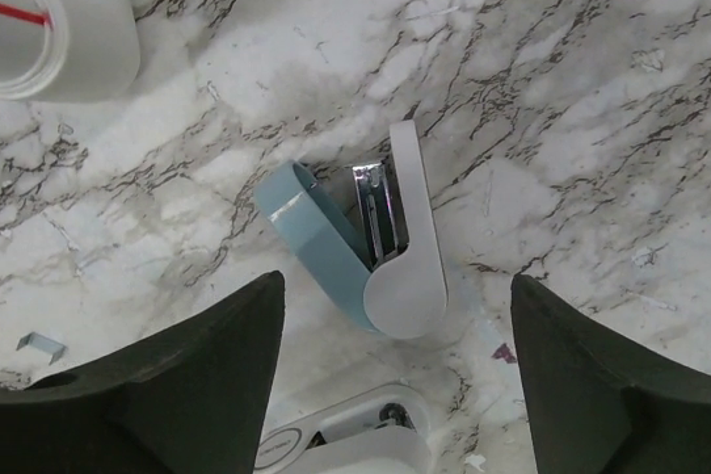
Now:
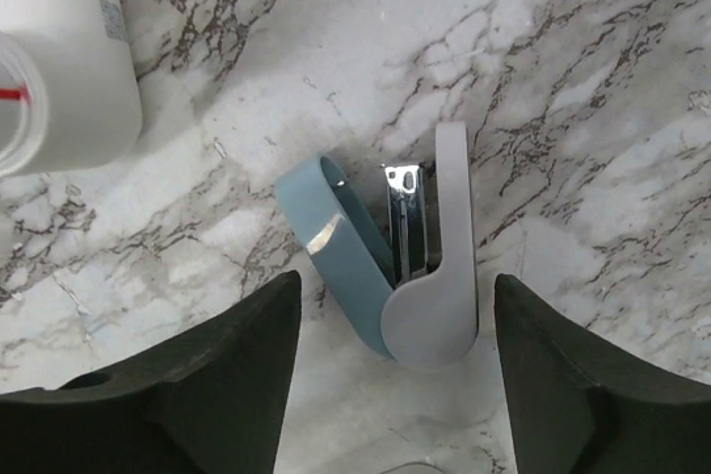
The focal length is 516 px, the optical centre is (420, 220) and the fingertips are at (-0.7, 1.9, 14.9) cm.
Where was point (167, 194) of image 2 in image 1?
[160, 134]
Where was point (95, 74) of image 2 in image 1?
[104, 10]
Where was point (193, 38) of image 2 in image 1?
out of view
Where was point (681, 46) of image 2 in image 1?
[626, 11]
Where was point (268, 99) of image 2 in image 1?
[260, 45]
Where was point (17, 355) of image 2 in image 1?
[5, 291]
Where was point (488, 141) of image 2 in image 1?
[461, 90]
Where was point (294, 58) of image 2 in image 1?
[285, 8]
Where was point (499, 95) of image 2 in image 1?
[471, 49]
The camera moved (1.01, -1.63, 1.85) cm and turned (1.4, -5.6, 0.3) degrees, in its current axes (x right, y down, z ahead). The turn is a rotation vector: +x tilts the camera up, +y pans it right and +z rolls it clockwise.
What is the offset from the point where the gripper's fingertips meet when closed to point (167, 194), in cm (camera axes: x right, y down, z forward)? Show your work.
Same point in image 1: (160, 134)
Lens distortion: small
Corrected for the turn = (160, 134) rotated by (-1.4, 5.6, -0.3) degrees = (221, 151)
Disparity in x = 221 - 167 = 54 px
Pixels from centre = 221 - 420 = -199 px
Depth = (focal length * move right - pixels from centre * move ahead) / disparity = (516 * 1.01 - (-199) * 1.85) / 54 = (521.16 - (-368.15)) / 54 = 889.31 / 54 = 16.5 cm
Right of the camera = (x - centre x) * depth / focal length = (167 - 420) * 16.5 / 516 = -8.1 cm
Down from the camera = (y - centre y) * depth / focal length = (194 - 220) * 16.5 / 516 = -0.8 cm
From the fingertips = (right, down, depth) - fingertips = (-8.1, -0.8, 16.5) - (-0.7, 1.9, 14.9) = (-7.4, -2.7, 1.6) cm
Between the fingers? no
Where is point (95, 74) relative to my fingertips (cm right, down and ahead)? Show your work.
Same point in image 1: (104, 10)
Lens distortion: small
Corrected for the turn = (104, 10) rotated by (-1.4, 5.6, -0.3) degrees = (171, 36)
Disparity in x = 171 - 95 = 76 px
Pixels from centre = 171 - 420 = -249 px
Depth = (focal length * move right - pixels from centre * move ahead) / disparity = (516 * 1.01 - (-249) * 1.85) / 76 = (521.16 - (-460.65)) / 76 = 981.81 / 76 = 12.9 cm
Right of the camera = (x - centre x) * depth / focal length = (95 - 420) * 12.9 / 516 = -8.1 cm
Down from the camera = (y - centre y) * depth / focal length = (74 - 220) * 12.9 / 516 = -3.7 cm
From the fingertips = (right, down, depth) - fingertips = (-8.1, -3.7, 12.9) - (-0.7, 1.9, 14.9) = (-7.4, -5.6, -2.0) cm
Between the fingers? no
